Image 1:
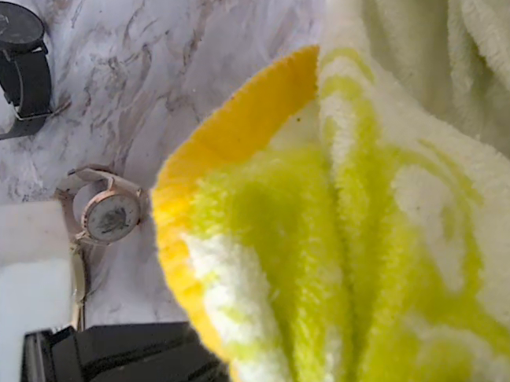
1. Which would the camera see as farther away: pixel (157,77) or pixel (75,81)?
pixel (75,81)
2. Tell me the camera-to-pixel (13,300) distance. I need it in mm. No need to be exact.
171
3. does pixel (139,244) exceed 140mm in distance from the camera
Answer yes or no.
yes
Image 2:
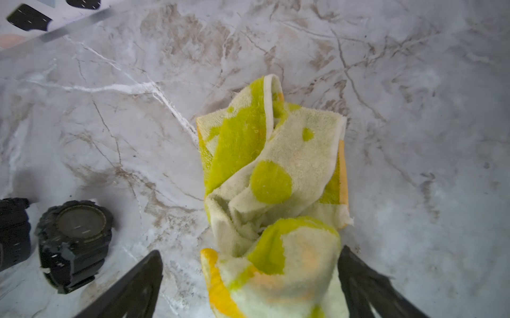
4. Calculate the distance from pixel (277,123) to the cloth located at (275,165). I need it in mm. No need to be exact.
35
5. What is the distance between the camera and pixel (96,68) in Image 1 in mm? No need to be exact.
357
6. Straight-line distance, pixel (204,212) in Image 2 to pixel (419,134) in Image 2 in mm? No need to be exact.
202
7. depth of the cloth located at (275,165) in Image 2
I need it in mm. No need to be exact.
139
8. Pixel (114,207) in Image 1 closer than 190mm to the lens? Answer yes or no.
no
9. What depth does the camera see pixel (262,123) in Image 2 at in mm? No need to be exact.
153
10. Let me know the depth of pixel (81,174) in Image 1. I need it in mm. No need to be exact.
366
